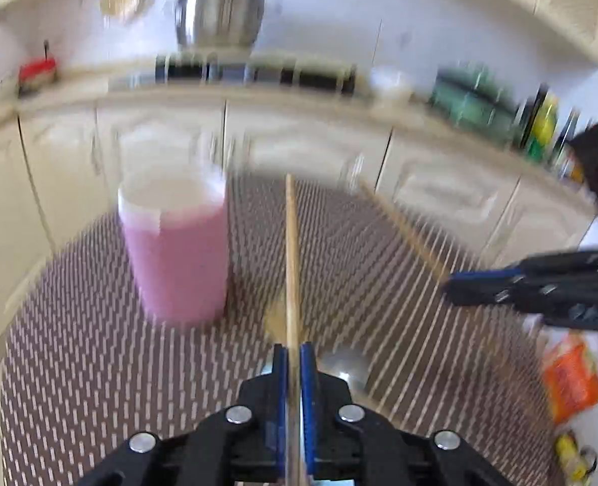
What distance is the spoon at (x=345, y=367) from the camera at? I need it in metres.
0.219 meters

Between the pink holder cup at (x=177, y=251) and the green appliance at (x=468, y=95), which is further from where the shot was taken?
the green appliance

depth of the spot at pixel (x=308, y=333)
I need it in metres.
0.240 meters

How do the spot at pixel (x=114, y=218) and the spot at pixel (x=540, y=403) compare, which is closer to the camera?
the spot at pixel (x=540, y=403)

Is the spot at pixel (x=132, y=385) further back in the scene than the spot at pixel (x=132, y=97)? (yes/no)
no

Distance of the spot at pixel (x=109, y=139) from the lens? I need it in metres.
0.663 meters

